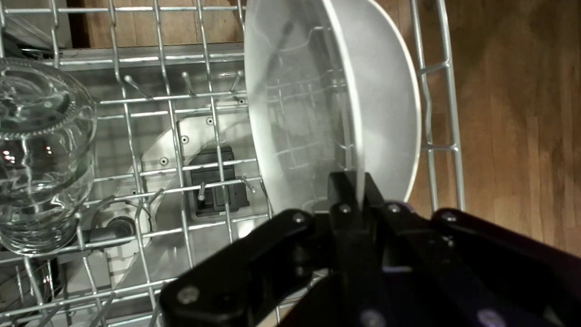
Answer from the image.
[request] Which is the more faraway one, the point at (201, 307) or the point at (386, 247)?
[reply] the point at (386, 247)
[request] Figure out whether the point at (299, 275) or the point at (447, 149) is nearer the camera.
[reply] the point at (299, 275)
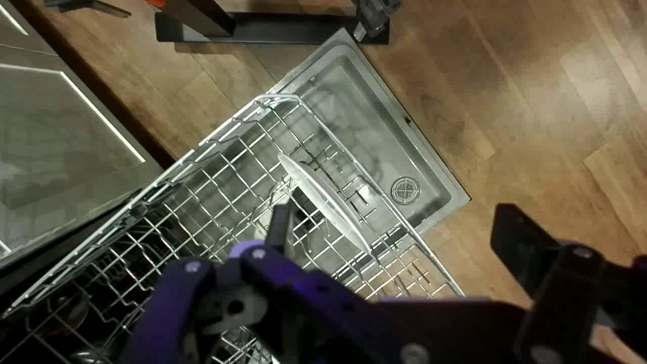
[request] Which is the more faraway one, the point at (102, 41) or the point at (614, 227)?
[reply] the point at (614, 227)
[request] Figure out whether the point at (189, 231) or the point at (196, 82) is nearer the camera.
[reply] the point at (189, 231)
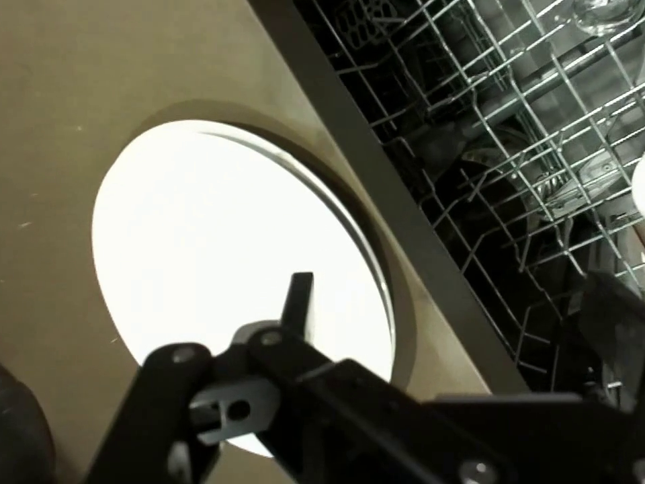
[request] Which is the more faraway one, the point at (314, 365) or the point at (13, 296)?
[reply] the point at (13, 296)
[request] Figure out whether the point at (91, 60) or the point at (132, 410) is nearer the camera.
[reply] the point at (132, 410)
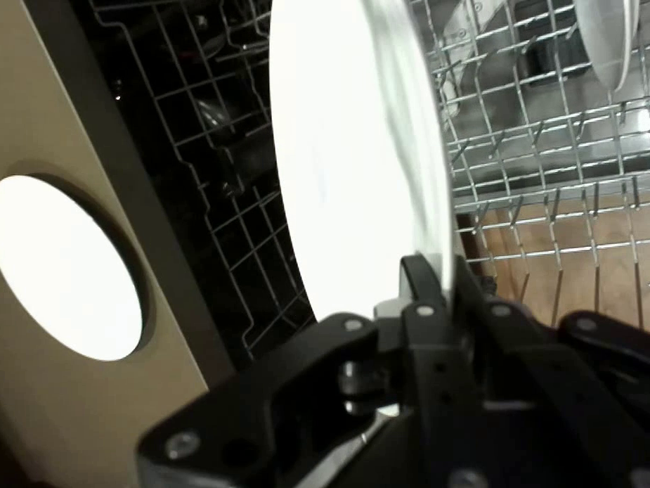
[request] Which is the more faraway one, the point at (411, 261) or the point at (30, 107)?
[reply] the point at (30, 107)
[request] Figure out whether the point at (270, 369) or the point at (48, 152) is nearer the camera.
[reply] the point at (270, 369)
